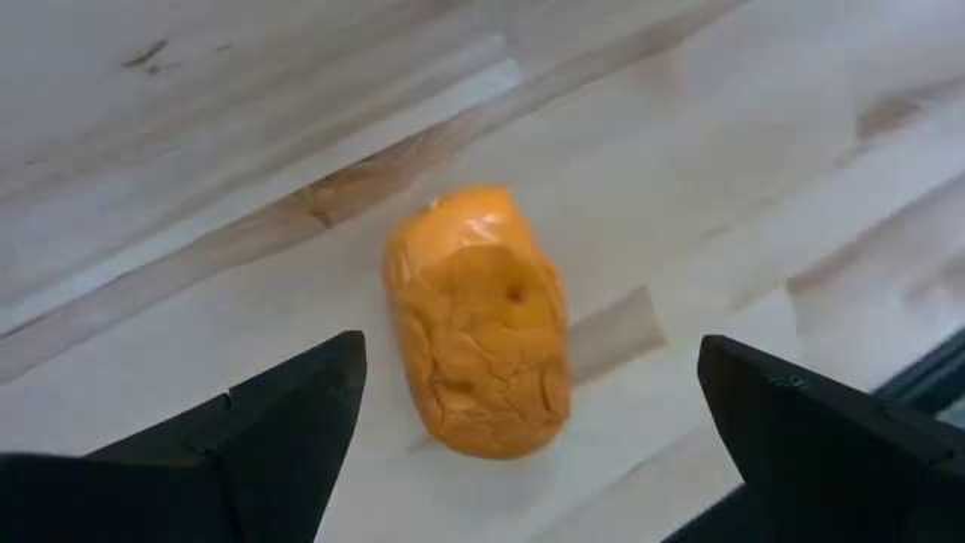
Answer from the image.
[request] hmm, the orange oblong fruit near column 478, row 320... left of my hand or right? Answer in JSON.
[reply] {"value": "left"}
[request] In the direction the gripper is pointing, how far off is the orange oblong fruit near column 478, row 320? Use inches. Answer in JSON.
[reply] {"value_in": 1.0}
